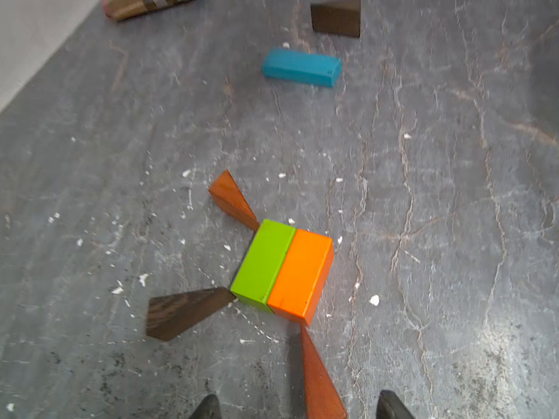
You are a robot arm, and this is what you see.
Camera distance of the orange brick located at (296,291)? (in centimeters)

20.8 cm

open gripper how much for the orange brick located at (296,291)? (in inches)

1.3 in

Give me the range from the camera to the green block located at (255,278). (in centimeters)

21.7 cm

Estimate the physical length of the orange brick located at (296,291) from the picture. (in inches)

2.4 in

